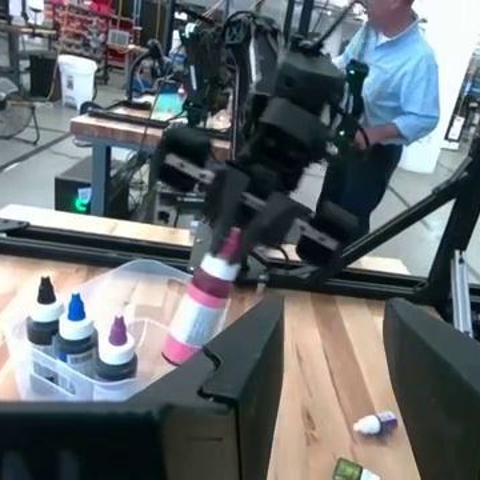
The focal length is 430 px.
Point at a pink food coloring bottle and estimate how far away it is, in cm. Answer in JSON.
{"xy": [198, 306], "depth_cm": 34.5}
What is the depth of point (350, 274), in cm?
78.1
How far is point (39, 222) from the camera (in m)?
0.73
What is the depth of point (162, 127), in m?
1.72
